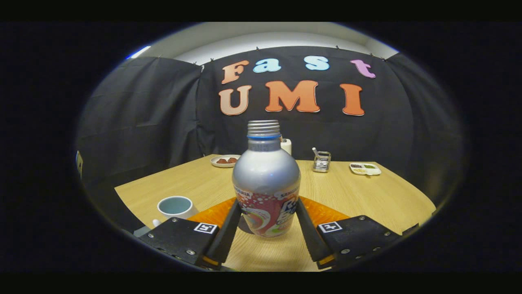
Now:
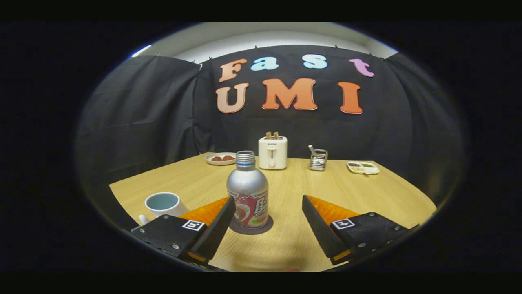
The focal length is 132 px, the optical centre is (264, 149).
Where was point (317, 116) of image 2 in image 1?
[320, 118]
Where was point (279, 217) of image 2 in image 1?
hidden
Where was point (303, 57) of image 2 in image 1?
[305, 58]
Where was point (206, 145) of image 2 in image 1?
[210, 148]
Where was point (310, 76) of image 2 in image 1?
[313, 78]
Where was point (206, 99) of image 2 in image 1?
[209, 101]
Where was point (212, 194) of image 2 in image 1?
[221, 196]
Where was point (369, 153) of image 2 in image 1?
[371, 154]
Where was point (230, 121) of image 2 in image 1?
[234, 123]
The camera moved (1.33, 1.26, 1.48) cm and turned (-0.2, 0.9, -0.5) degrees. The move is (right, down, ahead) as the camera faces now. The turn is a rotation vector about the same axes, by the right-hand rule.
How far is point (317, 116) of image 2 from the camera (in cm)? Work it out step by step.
Same point in image 1: (320, 118)
Lens distortion: too large to triangulate
Depth ≈ 79.8 cm
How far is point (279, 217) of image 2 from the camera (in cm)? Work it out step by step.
Same point in image 1: hidden, so can't triangulate
Depth ≈ 27.0 cm
